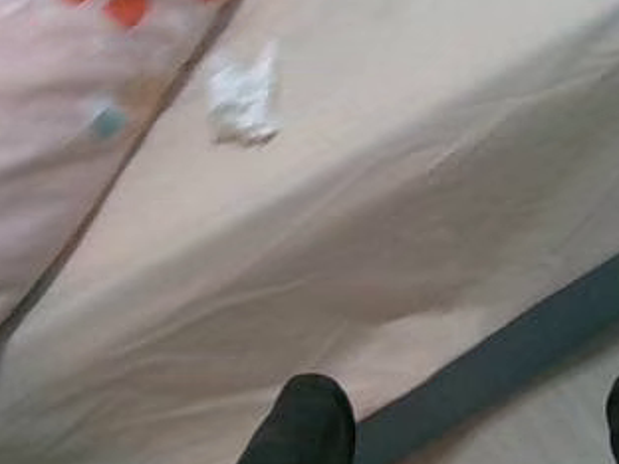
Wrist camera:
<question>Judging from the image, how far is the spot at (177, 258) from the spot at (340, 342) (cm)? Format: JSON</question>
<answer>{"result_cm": 15.9}</answer>
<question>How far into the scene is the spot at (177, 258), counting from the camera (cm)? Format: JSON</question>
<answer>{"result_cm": 55.1}</answer>
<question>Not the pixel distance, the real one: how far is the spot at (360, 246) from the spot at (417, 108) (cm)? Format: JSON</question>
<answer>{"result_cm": 10.6}</answer>
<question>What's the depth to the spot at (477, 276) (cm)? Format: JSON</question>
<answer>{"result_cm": 66.7}</answer>
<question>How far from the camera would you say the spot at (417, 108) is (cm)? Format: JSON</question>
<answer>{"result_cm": 57.3}</answer>
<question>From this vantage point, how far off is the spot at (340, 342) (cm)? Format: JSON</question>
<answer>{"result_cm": 64.5}</answer>
